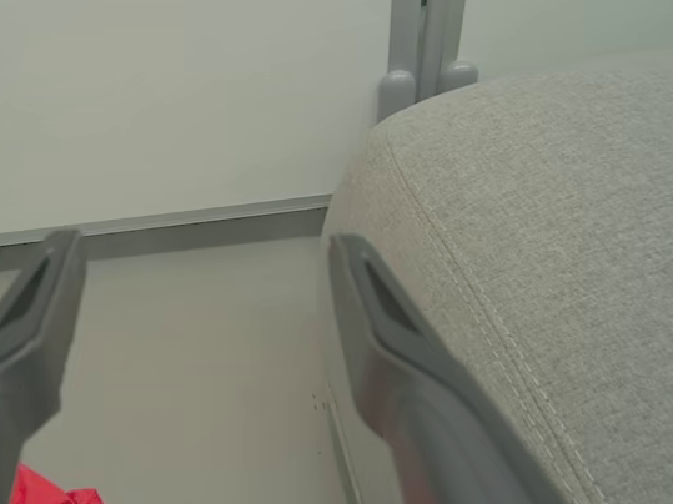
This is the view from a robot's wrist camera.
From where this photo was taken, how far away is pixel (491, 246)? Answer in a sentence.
The depth is 12.8in.

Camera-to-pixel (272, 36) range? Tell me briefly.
25.4in, roughly.

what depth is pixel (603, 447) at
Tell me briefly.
9.8in or so.

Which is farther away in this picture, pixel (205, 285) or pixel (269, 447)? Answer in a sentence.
The farther one is pixel (205, 285).

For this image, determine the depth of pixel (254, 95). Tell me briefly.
Approximately 26.9in.

